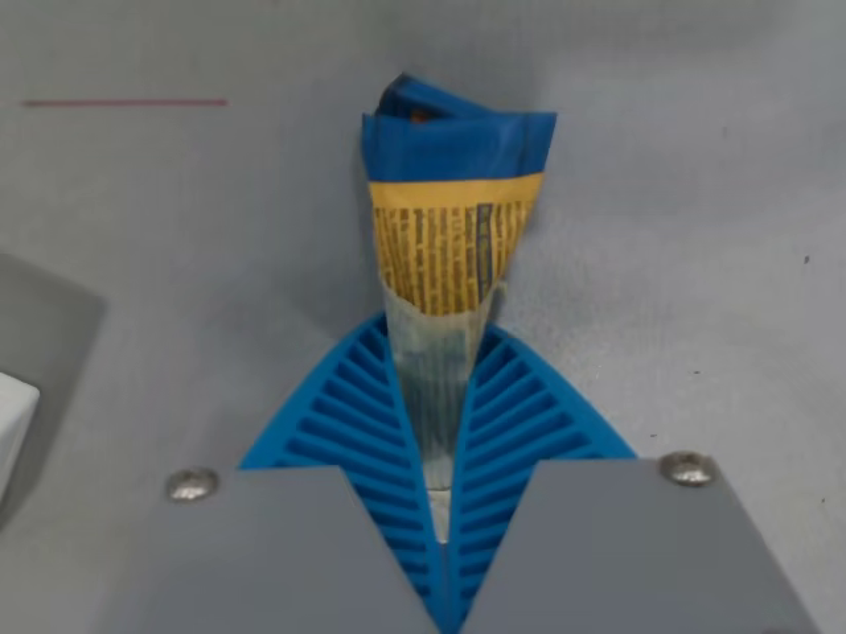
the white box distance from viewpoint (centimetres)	20
